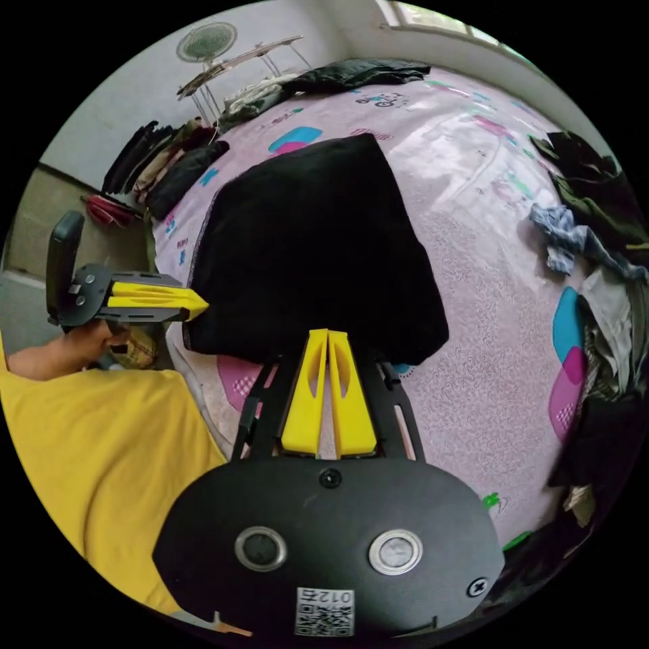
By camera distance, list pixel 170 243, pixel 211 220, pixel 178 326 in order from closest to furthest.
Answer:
1. pixel 211 220
2. pixel 178 326
3. pixel 170 243

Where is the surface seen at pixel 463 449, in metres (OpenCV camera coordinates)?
(0.163, 0.141, 0.162)

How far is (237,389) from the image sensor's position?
0.798 feet

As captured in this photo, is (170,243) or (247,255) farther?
(170,243)

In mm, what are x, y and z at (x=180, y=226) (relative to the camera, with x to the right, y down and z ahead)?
(-416, -297, 394)

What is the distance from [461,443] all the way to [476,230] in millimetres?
273

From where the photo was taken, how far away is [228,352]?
215 millimetres

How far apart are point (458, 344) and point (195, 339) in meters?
0.329

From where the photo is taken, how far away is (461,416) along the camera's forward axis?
0.171m

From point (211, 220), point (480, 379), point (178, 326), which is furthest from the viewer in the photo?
point (178, 326)

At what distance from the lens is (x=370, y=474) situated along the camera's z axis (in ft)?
0.144

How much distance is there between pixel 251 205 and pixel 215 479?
0.890 feet

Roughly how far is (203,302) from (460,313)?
12.22 inches

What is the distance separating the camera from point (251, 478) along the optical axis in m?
0.042

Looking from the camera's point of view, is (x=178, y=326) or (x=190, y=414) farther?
(x=178, y=326)

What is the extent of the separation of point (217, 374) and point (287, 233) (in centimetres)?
22.9

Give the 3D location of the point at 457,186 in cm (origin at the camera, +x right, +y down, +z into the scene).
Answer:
(20.3, -22.2, 19.9)

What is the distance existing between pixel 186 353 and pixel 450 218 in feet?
1.542

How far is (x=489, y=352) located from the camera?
17.1 cm

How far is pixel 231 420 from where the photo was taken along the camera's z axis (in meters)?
0.238

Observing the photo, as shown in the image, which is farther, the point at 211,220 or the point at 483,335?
the point at 211,220

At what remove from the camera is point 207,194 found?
15.09 inches

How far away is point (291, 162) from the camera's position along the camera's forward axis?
0.197 m
